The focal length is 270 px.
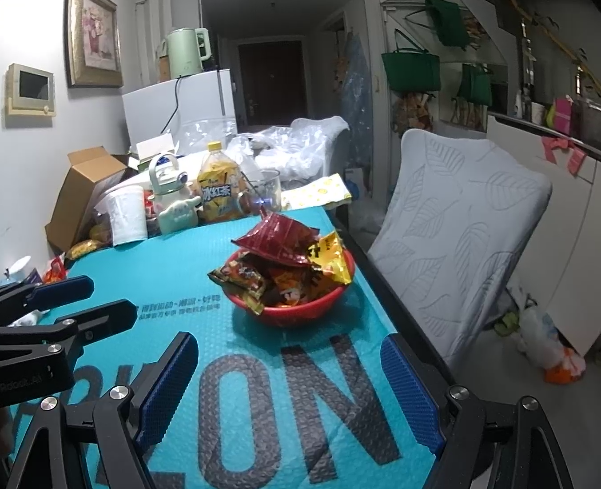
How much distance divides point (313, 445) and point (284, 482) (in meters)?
0.05

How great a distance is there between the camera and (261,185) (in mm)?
594

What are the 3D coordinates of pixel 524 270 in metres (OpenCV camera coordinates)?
(1.147, 0.107, 1.045)

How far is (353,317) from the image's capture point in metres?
0.35

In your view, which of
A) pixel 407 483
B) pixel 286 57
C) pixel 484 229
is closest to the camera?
pixel 407 483

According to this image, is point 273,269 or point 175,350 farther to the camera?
point 273,269

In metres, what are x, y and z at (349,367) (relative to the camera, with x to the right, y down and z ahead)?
(0.056, 0.136, 0.280)

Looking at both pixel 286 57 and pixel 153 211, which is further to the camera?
pixel 286 57

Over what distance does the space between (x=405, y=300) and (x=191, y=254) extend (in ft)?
1.63

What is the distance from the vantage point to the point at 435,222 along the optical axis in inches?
23.19

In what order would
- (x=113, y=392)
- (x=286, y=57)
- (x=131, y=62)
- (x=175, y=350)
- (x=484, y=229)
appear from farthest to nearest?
(x=286, y=57) → (x=131, y=62) → (x=484, y=229) → (x=175, y=350) → (x=113, y=392)

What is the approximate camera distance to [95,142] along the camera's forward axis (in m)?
0.82

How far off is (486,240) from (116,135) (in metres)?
1.45

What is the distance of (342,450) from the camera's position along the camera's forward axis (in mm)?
195

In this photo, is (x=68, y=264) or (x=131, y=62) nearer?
(x=68, y=264)

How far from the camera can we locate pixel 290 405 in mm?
245

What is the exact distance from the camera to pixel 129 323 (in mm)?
134

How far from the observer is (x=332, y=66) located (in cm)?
281.7

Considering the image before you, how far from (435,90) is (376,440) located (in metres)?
2.26

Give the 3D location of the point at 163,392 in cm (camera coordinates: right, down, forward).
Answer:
(-4.8, 5.2, 7.7)

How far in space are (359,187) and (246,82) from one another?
8.068 ft

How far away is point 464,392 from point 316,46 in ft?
13.10

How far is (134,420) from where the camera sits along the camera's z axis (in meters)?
0.06
